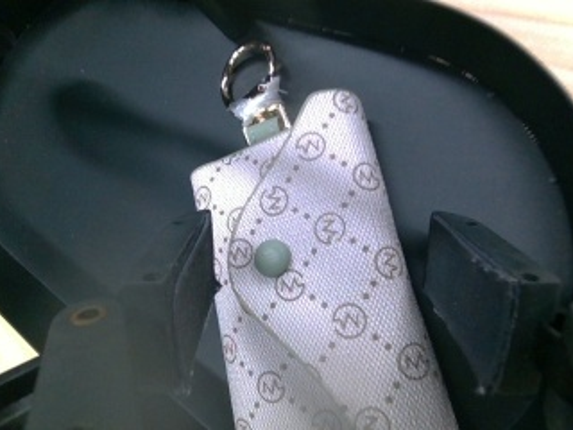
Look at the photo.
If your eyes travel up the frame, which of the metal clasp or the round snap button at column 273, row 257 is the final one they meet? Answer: the metal clasp
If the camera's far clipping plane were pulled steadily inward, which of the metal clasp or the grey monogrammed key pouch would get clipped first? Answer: the metal clasp
